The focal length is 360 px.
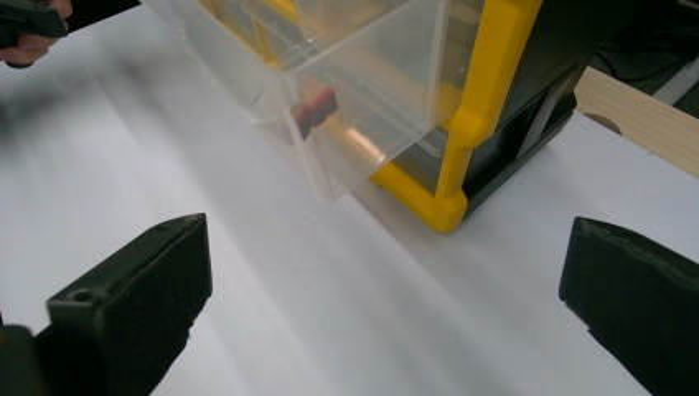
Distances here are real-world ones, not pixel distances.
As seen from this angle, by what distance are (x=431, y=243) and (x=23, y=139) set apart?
441mm

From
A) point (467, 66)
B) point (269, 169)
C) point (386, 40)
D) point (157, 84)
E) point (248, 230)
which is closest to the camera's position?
point (386, 40)

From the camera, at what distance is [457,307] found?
261 mm

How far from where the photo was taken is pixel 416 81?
0.156 m

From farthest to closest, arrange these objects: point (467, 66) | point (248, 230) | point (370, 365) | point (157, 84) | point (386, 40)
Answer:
point (157, 84), point (248, 230), point (370, 365), point (467, 66), point (386, 40)

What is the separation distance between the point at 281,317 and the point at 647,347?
23.4 centimetres

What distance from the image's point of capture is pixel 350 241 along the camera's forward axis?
295 millimetres

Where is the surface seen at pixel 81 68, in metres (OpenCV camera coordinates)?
(-0.334, -0.162, 0.445)

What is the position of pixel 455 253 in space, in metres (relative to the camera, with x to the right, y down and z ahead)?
(0.084, 0.044, 0.282)

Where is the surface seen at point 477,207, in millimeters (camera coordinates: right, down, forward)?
(101, 7, 283)

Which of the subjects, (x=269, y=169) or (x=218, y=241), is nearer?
(x=218, y=241)

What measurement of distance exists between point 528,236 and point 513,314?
0.213 ft

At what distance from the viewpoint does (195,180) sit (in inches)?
13.40

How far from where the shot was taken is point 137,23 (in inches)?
19.24

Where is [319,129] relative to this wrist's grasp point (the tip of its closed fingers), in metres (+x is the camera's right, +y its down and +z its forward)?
(-0.020, -0.032, 0.022)

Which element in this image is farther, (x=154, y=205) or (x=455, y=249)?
(x=154, y=205)

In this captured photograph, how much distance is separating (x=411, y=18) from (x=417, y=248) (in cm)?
19.2

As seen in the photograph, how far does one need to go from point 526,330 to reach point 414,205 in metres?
0.118

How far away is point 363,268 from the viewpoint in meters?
0.282

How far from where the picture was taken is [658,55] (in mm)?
1416

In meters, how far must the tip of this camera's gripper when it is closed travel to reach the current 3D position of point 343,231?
0.189

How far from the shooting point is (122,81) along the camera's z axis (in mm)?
426

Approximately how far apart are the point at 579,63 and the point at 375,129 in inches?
6.24

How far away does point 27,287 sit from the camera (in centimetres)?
29.5

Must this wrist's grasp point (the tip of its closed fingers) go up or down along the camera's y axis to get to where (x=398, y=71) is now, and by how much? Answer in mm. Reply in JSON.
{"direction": "up", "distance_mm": 57}

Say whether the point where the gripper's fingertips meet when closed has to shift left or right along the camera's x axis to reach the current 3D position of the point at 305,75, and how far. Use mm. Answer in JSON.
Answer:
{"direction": "left", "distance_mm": 22}

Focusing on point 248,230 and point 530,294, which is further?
point 248,230
